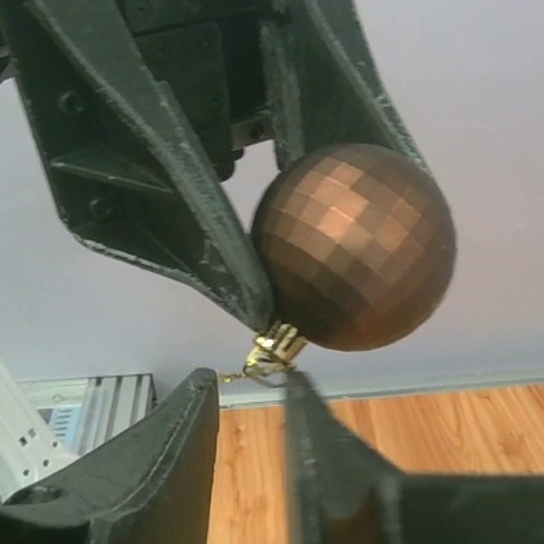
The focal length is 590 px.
Q1. Estimate the brown faceted ball's real width, not how big it looks in the image.
1. 88 millimeters
2. 8 millimeters
3. 40 millimeters
4. 18 millimeters
A1. 3.

